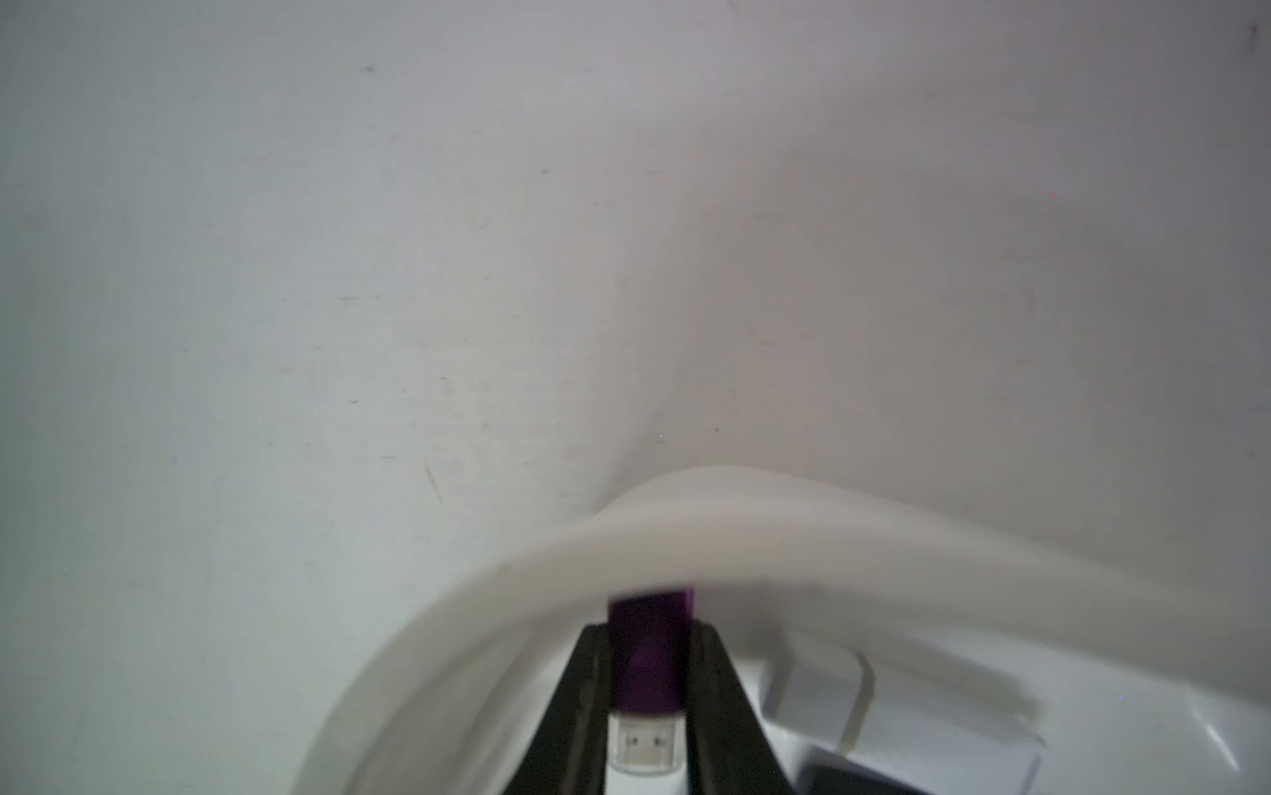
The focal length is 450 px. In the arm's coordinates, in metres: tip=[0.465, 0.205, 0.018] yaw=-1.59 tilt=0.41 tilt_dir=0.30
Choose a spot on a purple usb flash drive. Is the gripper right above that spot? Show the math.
Purple usb flash drive: at (649, 660)
Going straight down, the gripper lands at: (635, 650)
Offset right in the image ≈ 0.004 m
Offset up in the image ≈ 0.005 m (measured in the arm's xy plane; from this camera angle, the point appears below the landing spot)
Image right, in the arm's axes = (cos(yaw), sin(yaw)) = (cos(-1.59), sin(-1.59)) = (-0.019, -1.000)
Image up, in the arm's axes = (-sin(yaw), cos(yaw)) = (1.000, -0.019)
Move = offset right × image right + offset up × image up = 0.004 × (-0.019, -1.000) + 0.005 × (1.000, -0.019) = (0.005, -0.004) m
Target = tip + move = (0.465, 0.205) + (0.005, -0.004) = (0.470, 0.201) m
Distance to move = √(0.005² + (-0.004)²) = 0.006 m
Lined up (within 0.02 m)? 0.006 < 0.02, so yes
